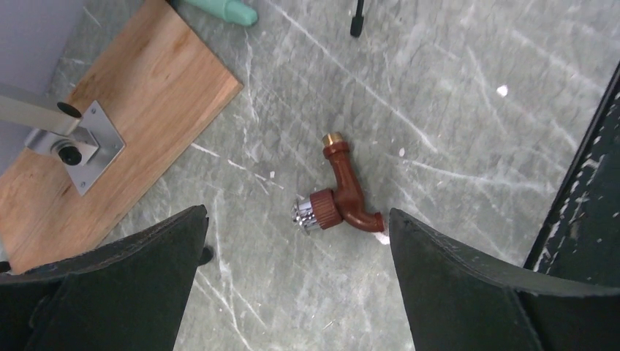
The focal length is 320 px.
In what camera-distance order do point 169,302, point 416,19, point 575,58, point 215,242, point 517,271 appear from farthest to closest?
point 215,242
point 416,19
point 575,58
point 169,302
point 517,271

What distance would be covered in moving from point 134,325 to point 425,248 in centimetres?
9.1

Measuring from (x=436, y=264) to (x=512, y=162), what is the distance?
0.239 meters

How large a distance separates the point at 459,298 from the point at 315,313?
0.874 ft

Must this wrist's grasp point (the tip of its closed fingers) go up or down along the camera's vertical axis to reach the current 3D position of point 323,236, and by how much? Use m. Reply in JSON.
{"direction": "down", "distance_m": 0.044}

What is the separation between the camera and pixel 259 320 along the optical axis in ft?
1.115

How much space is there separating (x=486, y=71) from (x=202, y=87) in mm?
318

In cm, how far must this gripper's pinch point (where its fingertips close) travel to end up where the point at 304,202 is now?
16.0

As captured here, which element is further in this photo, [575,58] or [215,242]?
[215,242]

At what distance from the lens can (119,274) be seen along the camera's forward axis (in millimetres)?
82

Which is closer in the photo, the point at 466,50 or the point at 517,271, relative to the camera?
the point at 517,271

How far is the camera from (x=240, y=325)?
13.64 inches

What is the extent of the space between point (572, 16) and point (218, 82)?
0.364 m

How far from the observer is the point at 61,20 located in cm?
50.8

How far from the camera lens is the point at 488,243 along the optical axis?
0.279 meters

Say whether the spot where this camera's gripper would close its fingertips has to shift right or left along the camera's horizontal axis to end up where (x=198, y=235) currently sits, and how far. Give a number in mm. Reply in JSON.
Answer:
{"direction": "left", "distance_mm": 44}

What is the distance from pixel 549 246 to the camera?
0.263 metres

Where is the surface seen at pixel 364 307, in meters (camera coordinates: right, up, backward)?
(0.054, -0.126, -0.306)

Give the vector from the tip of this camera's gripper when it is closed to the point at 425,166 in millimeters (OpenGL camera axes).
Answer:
(119, 28, -156)

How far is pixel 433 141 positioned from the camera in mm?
306

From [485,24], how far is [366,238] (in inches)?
9.41

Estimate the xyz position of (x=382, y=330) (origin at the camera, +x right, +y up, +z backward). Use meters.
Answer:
(0.069, -0.146, -0.298)

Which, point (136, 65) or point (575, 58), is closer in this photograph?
point (575, 58)

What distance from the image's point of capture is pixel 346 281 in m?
0.315

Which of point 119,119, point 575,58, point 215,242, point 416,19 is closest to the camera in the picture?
point 575,58

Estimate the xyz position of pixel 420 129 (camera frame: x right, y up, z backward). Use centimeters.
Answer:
(11.0, 4.7, -31.2)

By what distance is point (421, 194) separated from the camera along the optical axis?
30.3 centimetres
